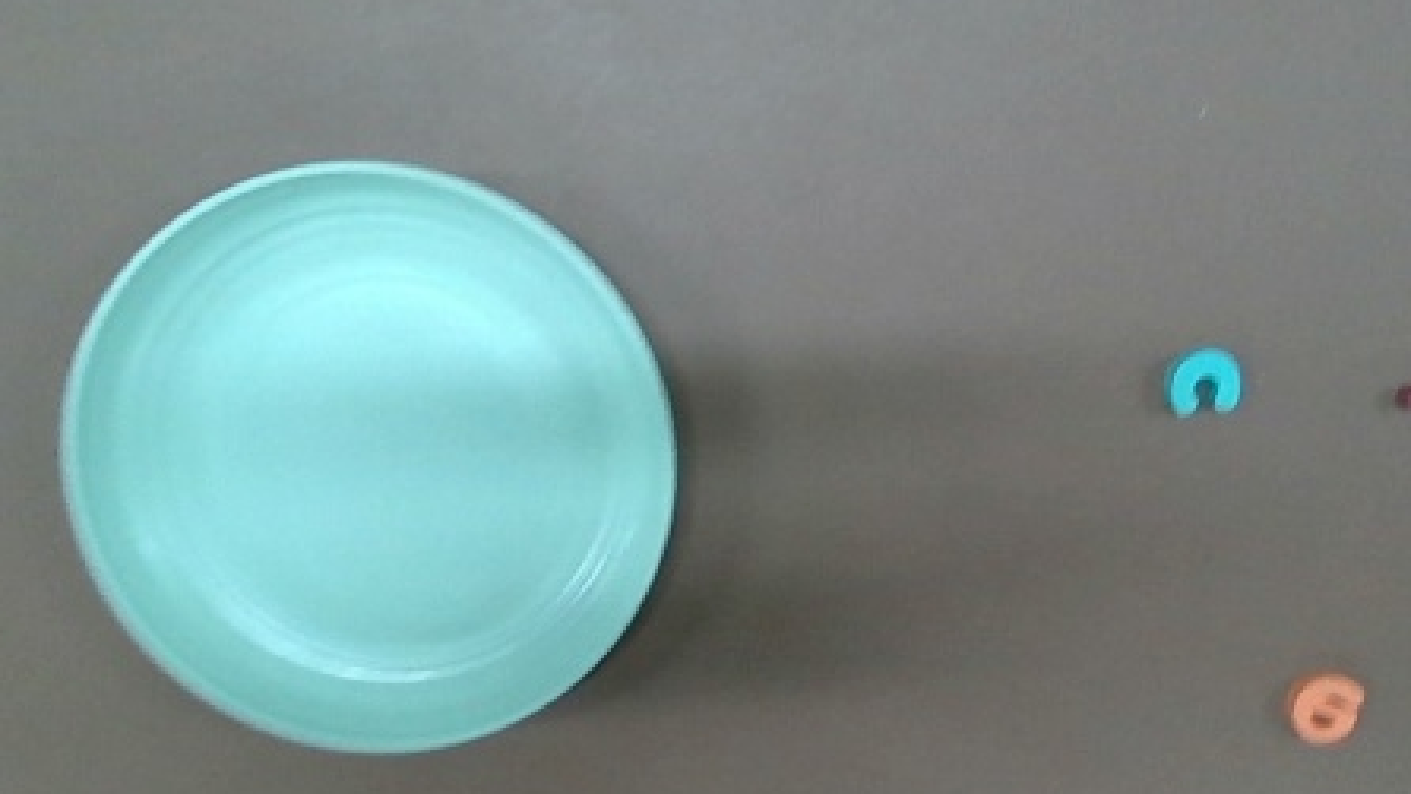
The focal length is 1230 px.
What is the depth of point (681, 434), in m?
0.427
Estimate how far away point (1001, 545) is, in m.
0.439
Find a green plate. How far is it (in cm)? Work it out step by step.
Position in the image: (368, 425)
Endpoints: (61, 458), (675, 458)
Apparent span = 675 − 61 = 614 px
Actual span ≈ 19.8 cm
Distance = focal length × actual span ÷ apparent span = 1230 × 19.8 ÷ 614 = 39.7 cm
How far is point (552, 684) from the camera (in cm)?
41.8
